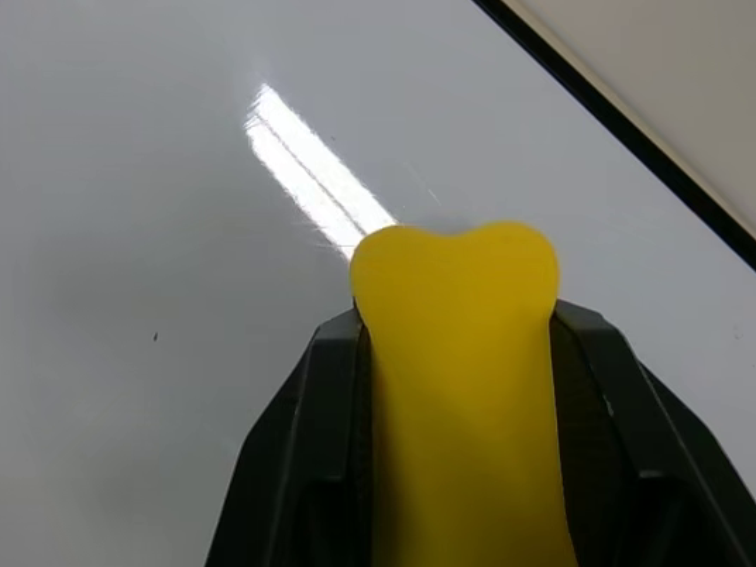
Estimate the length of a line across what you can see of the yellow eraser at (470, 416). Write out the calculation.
Real size ≈ 2.6 cm
Opposite edges: (379, 425), (555, 409)
Size in pixels = √((555 − 379)² + (425 − 409)²) = 177 px
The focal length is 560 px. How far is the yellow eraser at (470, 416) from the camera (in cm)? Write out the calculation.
Depth = focal length × real size / size in pixels = 560 × 2.6 / 177 = 8.2 cm
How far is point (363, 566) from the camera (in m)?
0.066
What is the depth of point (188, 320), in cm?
12.0
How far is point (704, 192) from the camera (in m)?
0.133
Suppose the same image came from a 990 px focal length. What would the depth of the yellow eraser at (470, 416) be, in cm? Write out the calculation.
Depth = focal length × real size / size in pixels = 990 × 2.6 / 177 = 14.5 cm
